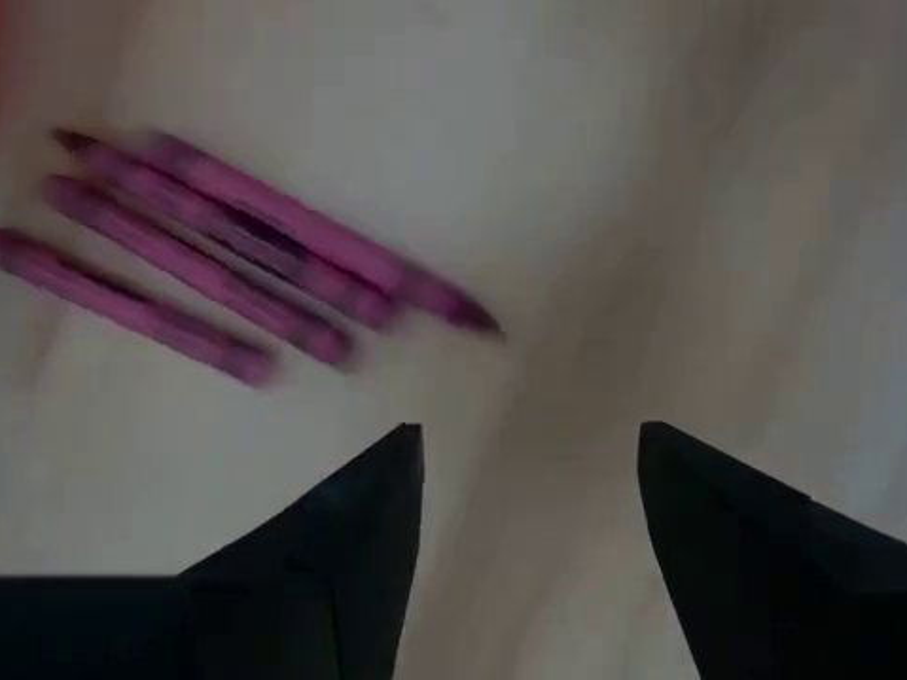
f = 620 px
the magenta crayon near <21, 254> horizontal side vs hand: left
TCP to the magenta crayon near <21, 254> along tool axis: 5.2 centimetres
wrist image vertical delta from the gripper's centerline to the magenta crayon near <21, 254>: up 2.3 centimetres
